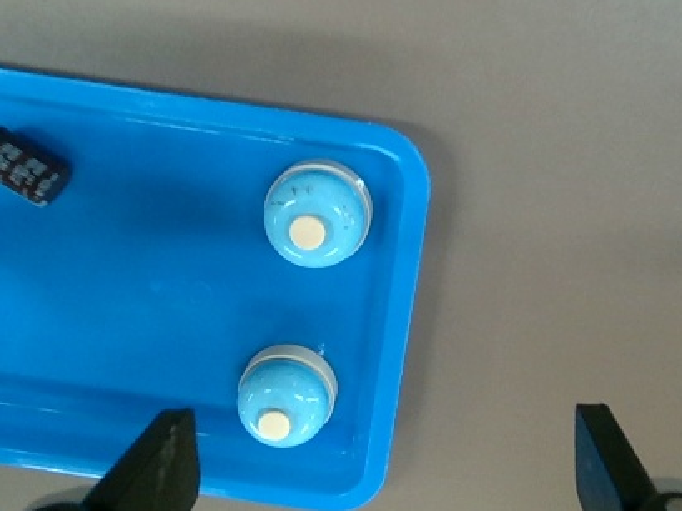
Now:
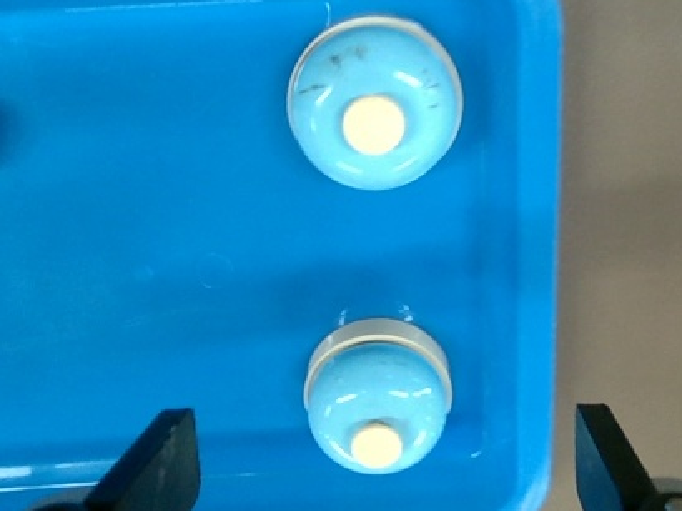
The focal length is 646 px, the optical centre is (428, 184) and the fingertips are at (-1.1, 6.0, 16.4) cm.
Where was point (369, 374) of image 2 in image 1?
[282, 379]
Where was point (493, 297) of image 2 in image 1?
[369, 347]
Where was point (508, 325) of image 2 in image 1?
[375, 367]
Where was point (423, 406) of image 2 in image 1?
[311, 408]
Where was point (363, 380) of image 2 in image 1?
[277, 382]
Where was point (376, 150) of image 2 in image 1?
[307, 247]
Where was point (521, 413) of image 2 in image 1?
[372, 426]
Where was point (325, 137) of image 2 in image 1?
[280, 231]
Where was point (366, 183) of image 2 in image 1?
[301, 262]
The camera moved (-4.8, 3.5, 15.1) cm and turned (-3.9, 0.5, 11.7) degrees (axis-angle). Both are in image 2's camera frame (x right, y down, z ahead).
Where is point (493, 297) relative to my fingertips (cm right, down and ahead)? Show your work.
Match in image 1: (369, 347)
Lens distortion: small
Without the rotation = (369, 347) rotated by (3.9, -0.5, -11.7) degrees = (394, 310)
Shift in x = 394 - 493 = -99 px
Pixels from centre = 394 - 428 = -34 px
Depth = (focal length × move right - pixels from centre × move ahead) / shift = (646 × (-4.8) - (-34) × 15.1) / (-99) = (-3100.8 - (-513.4)) / (-99) = -2587.4 / (-99) = 26.1 cm
Right of the camera = (x - centre x) × depth / focal length = (493 - 428) × 26.1 / 646 = 2.6 cm
Down from the camera = (y - centre y) × depth / focal length = (297 - 184) × 26.1 / 646 = 4.6 cm
From the fingertips = (right, down, depth) - fingertips = (2.6, 4.6, 26.1) - (-1.1, 6.0, 16.4) = (3.7, -1.4, 9.7) cm
Between the fingers? no
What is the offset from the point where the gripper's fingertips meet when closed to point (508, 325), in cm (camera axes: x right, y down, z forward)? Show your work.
Match in image 1: (375, 367)
Lens distortion: small
Without the rotation = (375, 367) rotated by (3.9, -0.5, -11.7) degrees = (403, 328)
Shift in x = 403 - 508 = -105 px
Pixels from centre = 403 - 428 = -25 px
Depth = (focal length × move right - pixels from centre × move ahead) / shift = (646 × (-4.8) - (-25) × 15.1) / (-105) = (-3100.8 - (-377.5)) / (-105) = -2723.3 / (-105) = 25.9 cm
Right of the camera = (x - centre x) × depth / focal length = (508 - 428) × 25.9 / 646 = 3.2 cm
Down from the camera = (y - centre y) × depth / focal length = (325 - 184) × 25.9 / 646 = 5.7 cm
From the fingertips = (right, down, depth) - fingertips = (3.2, 5.7, 25.9) - (-1.1, 6.0, 16.4) = (4.3, -0.3, 9.5) cm
Between the fingers? no
